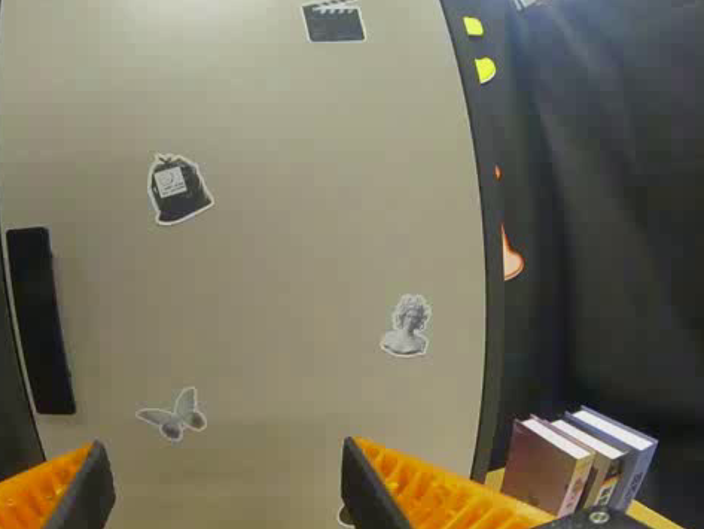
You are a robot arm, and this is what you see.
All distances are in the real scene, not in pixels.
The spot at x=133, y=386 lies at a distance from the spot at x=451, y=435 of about 10.0 in.
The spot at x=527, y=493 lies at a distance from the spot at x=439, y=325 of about 18.2 in.
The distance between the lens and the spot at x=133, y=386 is 12.0 in.
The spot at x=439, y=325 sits 14.2 in from the camera.
